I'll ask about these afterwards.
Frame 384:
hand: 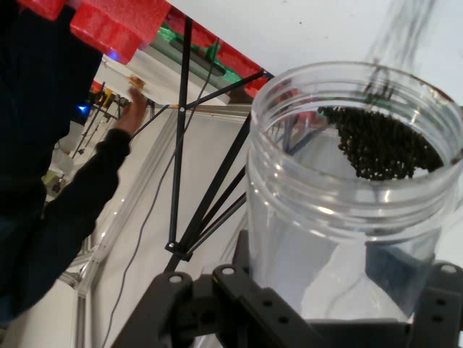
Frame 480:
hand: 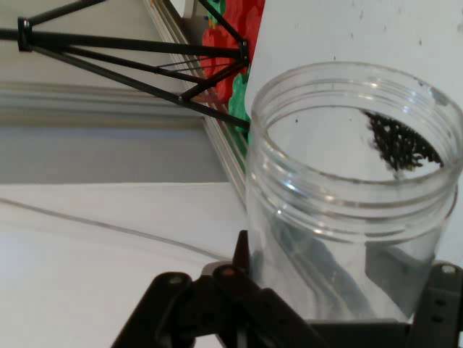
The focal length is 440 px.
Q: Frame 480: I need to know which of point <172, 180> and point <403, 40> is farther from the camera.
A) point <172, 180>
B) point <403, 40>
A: A) point <172, 180>
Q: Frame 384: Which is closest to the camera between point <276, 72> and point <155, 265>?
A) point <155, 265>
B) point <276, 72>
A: B) point <276, 72>
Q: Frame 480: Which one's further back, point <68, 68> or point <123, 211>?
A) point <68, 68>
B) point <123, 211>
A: A) point <68, 68>
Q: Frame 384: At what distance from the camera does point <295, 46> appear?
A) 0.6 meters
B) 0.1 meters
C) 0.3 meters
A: A) 0.6 meters
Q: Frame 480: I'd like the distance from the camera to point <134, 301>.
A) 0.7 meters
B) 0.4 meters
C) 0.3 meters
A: A) 0.7 meters
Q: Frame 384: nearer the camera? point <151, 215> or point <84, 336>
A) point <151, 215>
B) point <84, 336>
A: A) point <151, 215>
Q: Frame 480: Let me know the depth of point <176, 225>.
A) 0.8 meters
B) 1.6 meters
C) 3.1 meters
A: A) 0.8 meters
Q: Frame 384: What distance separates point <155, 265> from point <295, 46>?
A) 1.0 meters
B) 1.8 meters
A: B) 1.8 meters
